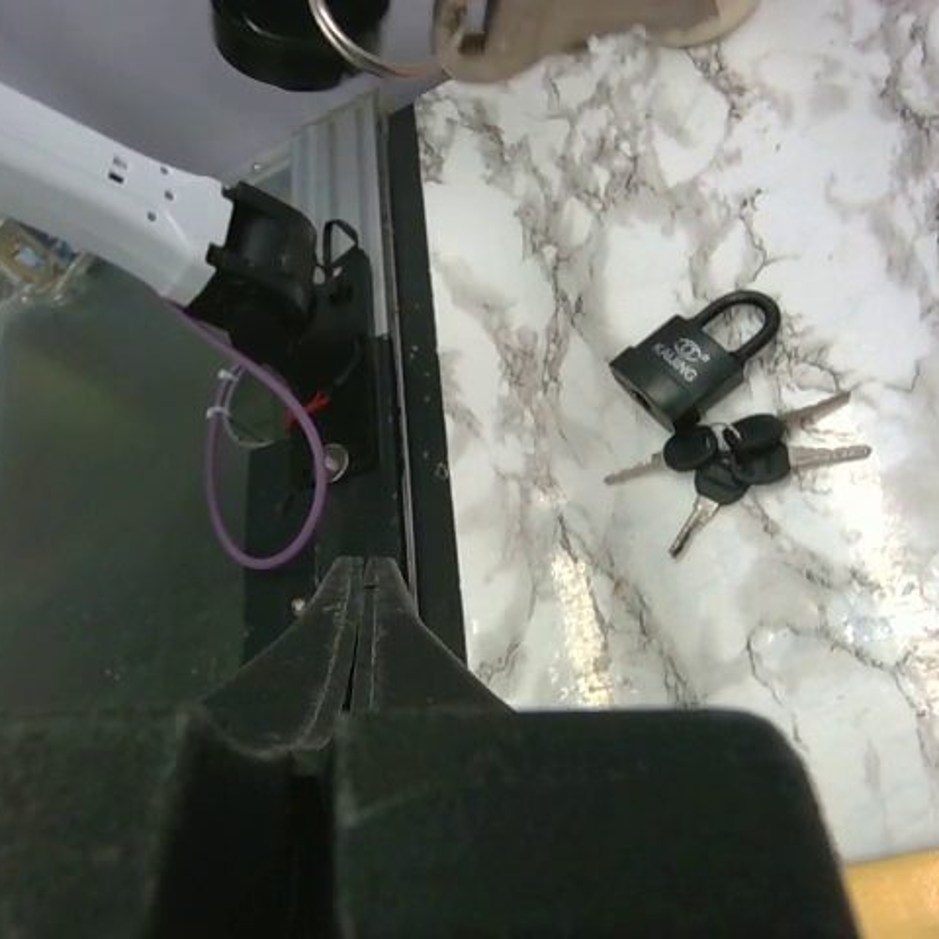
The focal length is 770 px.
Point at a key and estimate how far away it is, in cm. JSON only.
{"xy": [693, 445], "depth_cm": 40.9}
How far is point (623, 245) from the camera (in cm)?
49.4
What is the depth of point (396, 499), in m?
0.506
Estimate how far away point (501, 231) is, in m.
0.553
